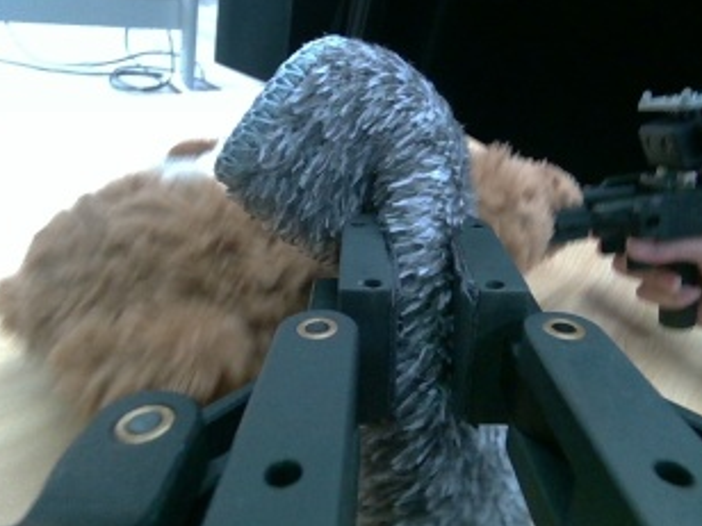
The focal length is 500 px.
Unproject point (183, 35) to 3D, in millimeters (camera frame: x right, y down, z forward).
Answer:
(-668, -915, 2017)

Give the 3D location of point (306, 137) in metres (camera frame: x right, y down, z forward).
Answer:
(-0.009, -0.026, 0.104)

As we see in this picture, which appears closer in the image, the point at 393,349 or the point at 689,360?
the point at 393,349

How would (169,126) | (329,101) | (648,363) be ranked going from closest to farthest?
1. (329,101)
2. (648,363)
3. (169,126)

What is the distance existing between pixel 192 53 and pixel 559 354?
7.540ft

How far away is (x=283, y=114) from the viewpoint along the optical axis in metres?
0.103

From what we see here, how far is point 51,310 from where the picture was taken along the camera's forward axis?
205 millimetres

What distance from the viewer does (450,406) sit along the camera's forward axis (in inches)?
3.67

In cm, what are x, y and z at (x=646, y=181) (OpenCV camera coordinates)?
(20.6, -5.7, 33.1)

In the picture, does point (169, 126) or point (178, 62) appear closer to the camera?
point (169, 126)

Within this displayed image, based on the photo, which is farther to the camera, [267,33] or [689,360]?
[267,33]

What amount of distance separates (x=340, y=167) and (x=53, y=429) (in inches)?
7.91

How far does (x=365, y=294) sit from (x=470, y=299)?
18 mm

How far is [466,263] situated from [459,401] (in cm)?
2.5

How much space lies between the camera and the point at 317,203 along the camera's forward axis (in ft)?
0.351

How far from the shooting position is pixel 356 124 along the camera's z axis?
0.103 metres

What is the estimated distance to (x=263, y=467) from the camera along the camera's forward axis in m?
0.051

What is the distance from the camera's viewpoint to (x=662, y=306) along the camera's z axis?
34.4cm

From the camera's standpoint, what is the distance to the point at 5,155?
38.3 cm

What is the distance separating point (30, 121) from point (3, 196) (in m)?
0.117

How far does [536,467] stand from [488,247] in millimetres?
43

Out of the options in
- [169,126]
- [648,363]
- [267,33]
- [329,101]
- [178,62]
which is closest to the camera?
[329,101]

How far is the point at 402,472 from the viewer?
0.304 feet
